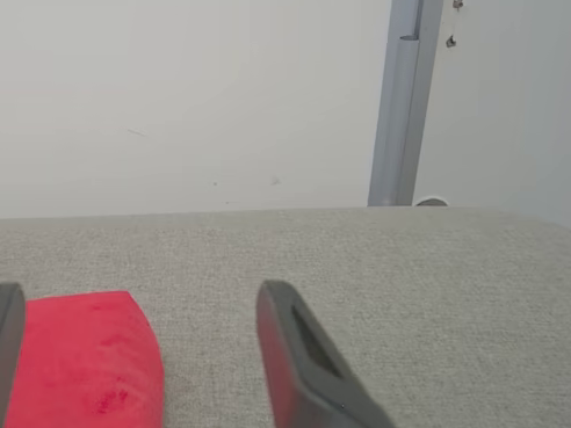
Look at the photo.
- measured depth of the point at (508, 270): 425 mm.
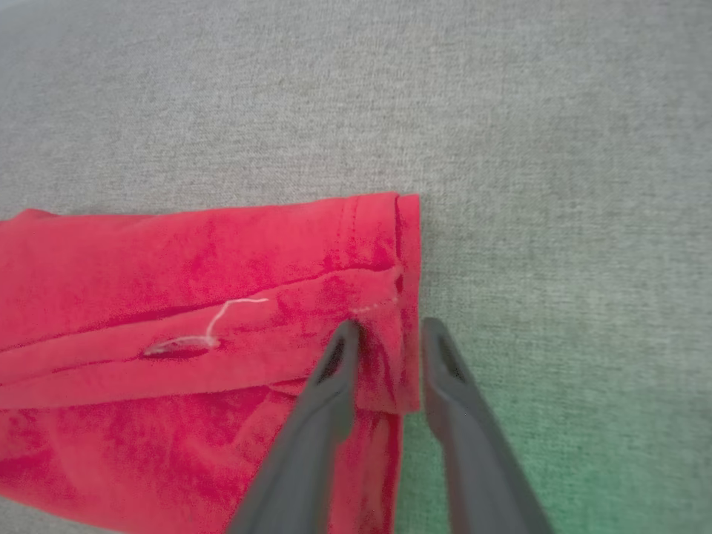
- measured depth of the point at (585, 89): 115 mm.
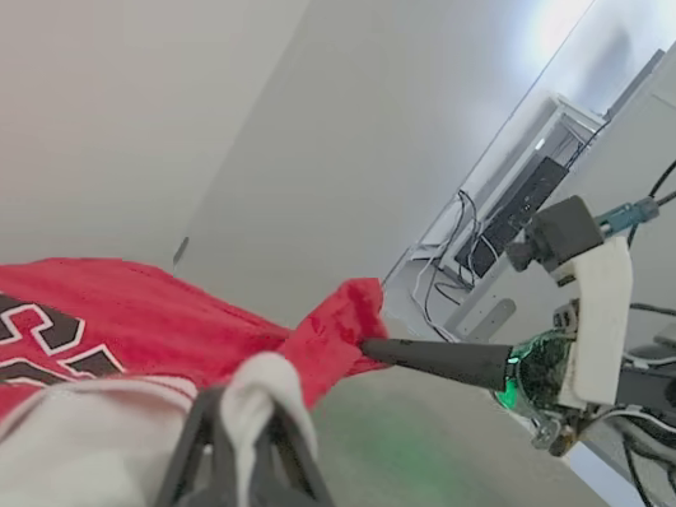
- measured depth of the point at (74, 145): 509 mm.
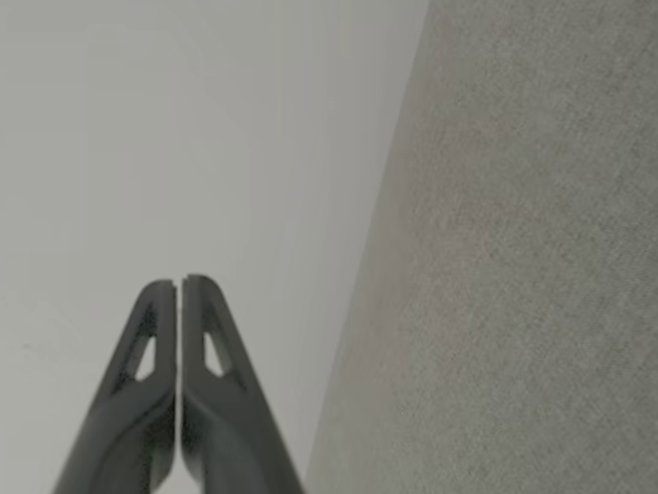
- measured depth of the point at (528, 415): 261 mm.
